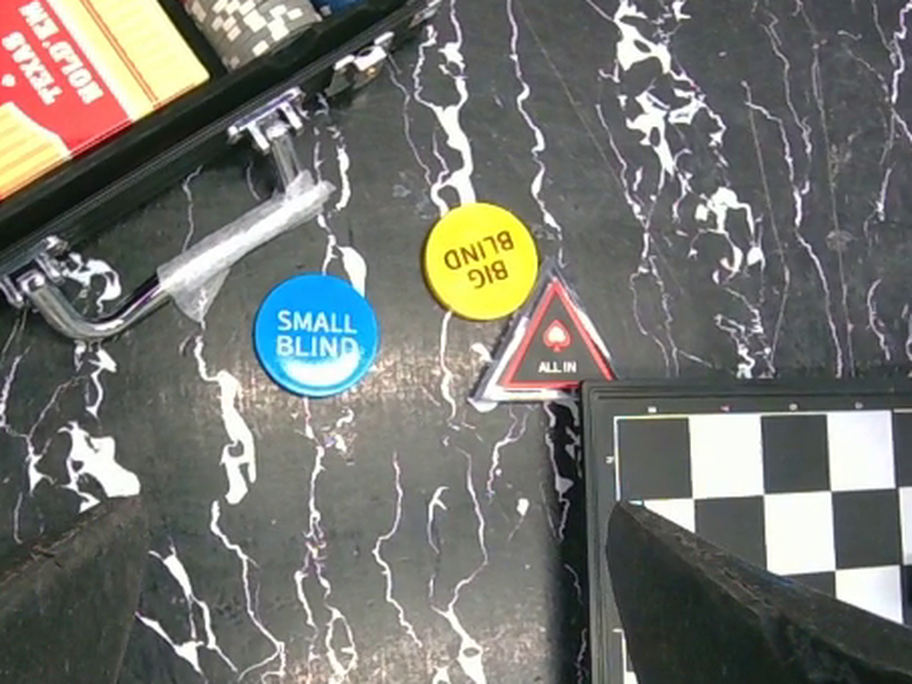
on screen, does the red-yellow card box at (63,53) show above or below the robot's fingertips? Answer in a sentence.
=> The red-yellow card box at (63,53) appears above the robot's fingertips in the photo.
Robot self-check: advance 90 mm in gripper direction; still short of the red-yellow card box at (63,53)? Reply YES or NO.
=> YES
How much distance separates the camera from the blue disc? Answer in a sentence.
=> It's about 321 mm away.
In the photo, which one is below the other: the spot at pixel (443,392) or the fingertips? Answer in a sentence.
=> The fingertips appear below the spot at pixel (443,392) in the photo.
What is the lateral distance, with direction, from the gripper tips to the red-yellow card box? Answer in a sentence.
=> That's 114 mm left.
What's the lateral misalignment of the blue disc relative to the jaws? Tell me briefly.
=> About 26 mm left, I think.
